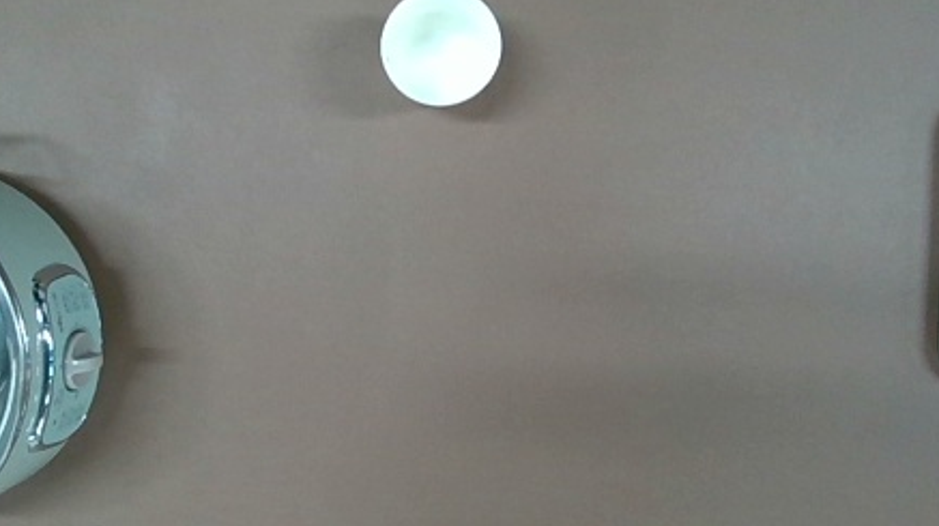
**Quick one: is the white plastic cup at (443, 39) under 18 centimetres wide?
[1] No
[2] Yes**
[2] Yes

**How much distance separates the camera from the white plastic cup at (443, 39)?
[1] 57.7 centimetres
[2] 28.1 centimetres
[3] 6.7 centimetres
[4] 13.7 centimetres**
[1] 57.7 centimetres

